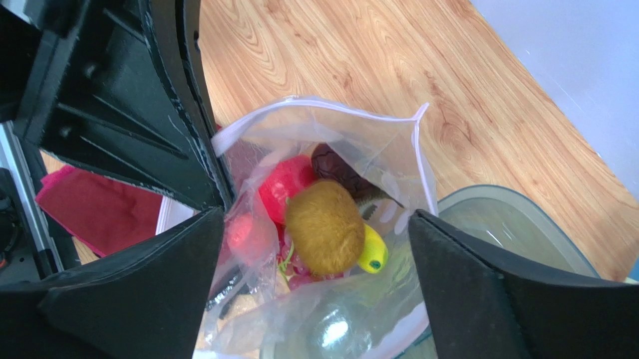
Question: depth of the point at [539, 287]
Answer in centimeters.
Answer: about 6.1 cm

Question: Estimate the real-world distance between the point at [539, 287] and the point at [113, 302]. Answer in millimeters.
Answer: about 89 mm

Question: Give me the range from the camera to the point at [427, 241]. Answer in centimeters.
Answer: about 12.3 cm

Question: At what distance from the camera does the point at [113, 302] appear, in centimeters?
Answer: about 7.1 cm

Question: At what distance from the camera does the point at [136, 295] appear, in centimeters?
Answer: about 8.0 cm

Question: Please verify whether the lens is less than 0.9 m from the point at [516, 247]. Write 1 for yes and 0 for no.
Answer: 1

